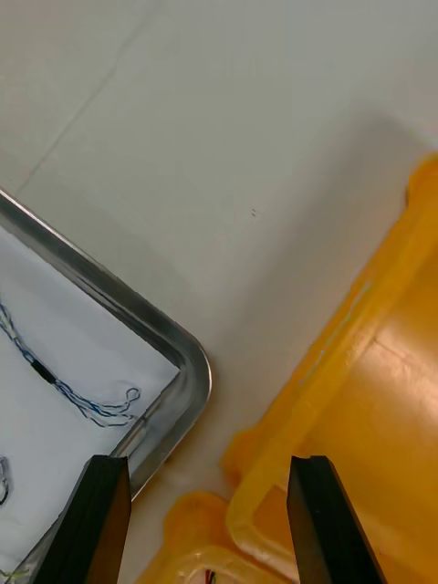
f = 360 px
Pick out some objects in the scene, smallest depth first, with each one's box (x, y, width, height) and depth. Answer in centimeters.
1. orange plastic bin: [136, 492, 151, 92]; 20.1 cm
2. silver metal tray: [0, 189, 212, 382]; 24.2 cm
3. white paper sheet: [0, 229, 177, 341]; 25.2 cm
4. blue wire bundle: [0, 299, 141, 128]; 25.5 cm
5. orange plastic bin: [223, 158, 215, 426]; 27.3 cm

